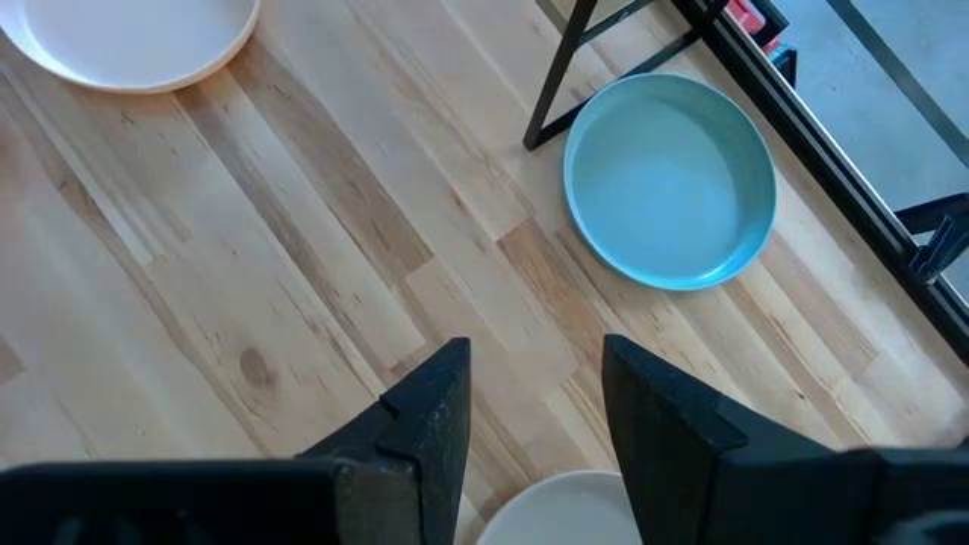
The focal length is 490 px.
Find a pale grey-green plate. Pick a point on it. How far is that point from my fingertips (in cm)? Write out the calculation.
Where the fingertips would meet: at (541, 357), depth ≈ 10.9 cm
Pale grey-green plate: at (671, 179), depth ≈ 42.2 cm
Forward = object depth - fingertip depth = 42.2 - 10.9 = 31.3 cm
Right of the fingertips ≈ 14.2 cm
Down from the fingertips ≈ -9.9 cm
Distance = √(forward² + right² + down²) = √(31.3² + 14.2² + (-9.9)²) = 35.8 cm
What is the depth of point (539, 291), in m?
0.391
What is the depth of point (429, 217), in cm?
38.9
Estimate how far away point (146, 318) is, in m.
0.347
